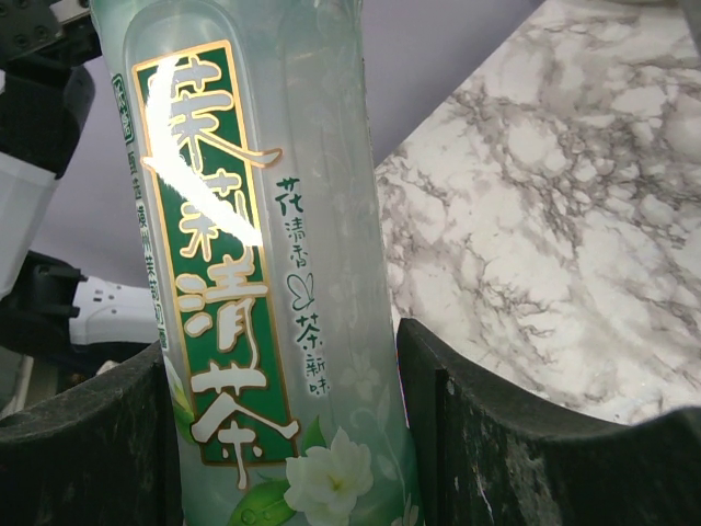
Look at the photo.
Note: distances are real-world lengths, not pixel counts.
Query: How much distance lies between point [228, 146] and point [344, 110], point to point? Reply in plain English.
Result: Estimated: 2.5 cm.
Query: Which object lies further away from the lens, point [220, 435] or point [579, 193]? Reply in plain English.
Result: Point [579, 193] is further away.
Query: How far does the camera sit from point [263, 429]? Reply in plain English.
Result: About 9.0 cm from the camera.
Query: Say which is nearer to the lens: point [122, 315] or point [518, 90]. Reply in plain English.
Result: It's point [122, 315].
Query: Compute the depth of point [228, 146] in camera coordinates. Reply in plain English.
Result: Estimated at 8.8 cm.
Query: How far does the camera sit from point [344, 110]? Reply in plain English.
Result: Roughly 9.5 cm.
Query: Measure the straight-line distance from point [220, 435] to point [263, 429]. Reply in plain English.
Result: About 0.9 cm.
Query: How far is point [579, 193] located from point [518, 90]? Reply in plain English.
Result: ~20.9 cm
